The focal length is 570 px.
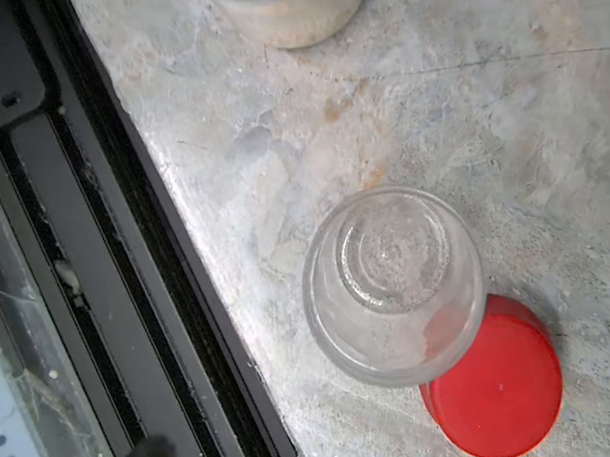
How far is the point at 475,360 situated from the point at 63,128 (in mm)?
247

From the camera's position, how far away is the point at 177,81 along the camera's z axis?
0.327 meters

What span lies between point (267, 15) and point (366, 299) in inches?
4.89

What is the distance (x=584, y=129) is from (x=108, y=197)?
262 millimetres

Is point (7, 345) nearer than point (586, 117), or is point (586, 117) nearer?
point (586, 117)

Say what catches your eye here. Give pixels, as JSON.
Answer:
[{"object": "lidless small jar", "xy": [395, 289]}]

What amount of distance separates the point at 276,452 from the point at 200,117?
173 mm

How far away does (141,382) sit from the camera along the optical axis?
12.93 inches

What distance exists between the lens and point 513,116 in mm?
303

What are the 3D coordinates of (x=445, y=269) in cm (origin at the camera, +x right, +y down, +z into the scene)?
(5.2, 1.3, 20.5)

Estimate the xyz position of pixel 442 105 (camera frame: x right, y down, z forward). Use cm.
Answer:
(7.8, -6.4, 30.8)

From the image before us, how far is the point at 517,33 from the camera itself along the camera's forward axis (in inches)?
11.82

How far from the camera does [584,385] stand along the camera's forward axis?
0.305 m

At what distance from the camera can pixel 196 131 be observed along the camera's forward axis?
12.86 inches

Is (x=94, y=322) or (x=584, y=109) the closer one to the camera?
(x=584, y=109)

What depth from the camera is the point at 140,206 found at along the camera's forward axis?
13.02 inches

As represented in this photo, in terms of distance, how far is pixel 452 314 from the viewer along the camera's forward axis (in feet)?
0.666
